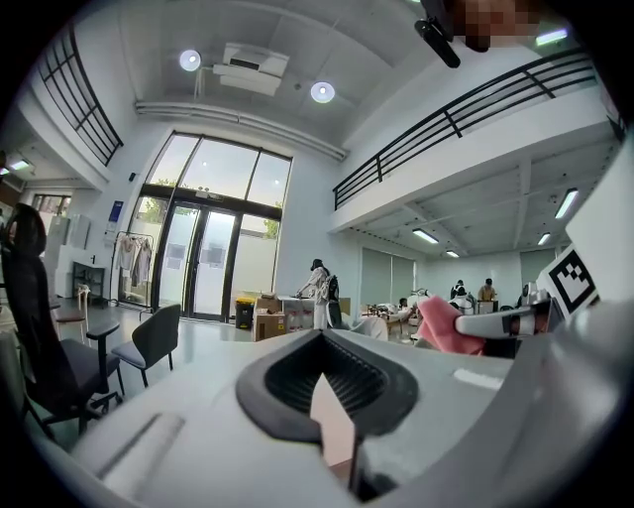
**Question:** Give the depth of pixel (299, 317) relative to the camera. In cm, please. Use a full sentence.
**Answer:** The range from the camera to pixel (299, 317) is 250.5 cm.

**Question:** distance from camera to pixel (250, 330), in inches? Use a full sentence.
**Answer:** Pixel (250, 330) appears at a camera distance of 95.2 in.

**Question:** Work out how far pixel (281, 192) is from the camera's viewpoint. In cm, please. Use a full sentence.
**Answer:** Pixel (281, 192) lies at roughly 339.8 cm from the camera.

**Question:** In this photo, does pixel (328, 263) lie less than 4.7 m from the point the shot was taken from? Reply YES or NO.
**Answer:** YES.

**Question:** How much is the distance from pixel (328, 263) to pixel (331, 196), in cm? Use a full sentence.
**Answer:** The direct distance between pixel (328, 263) and pixel (331, 196) works out to 172.6 cm.

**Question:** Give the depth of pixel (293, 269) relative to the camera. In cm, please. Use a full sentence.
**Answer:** Pixel (293, 269) is at a depth of 310.8 cm.

